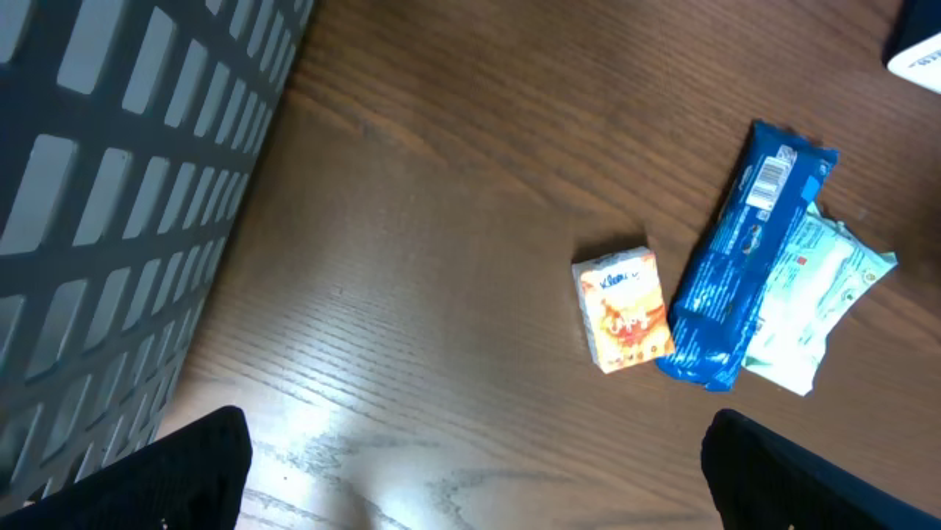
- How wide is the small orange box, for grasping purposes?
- 2.2 inches
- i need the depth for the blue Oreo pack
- 12.5 inches
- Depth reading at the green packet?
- 12.8 inches
